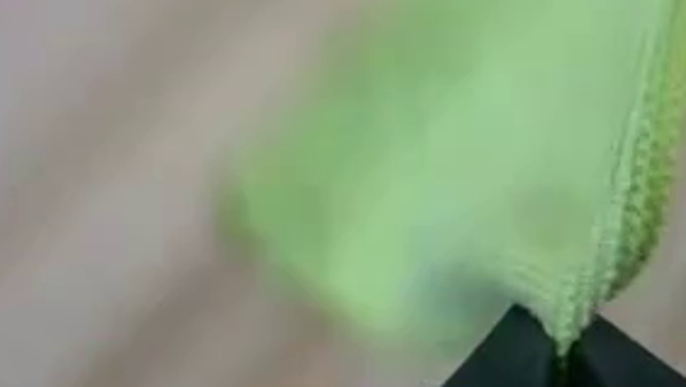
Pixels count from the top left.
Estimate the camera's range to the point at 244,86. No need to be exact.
13 inches
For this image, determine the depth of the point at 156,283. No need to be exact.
12 inches
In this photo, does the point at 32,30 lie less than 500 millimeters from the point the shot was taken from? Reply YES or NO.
YES
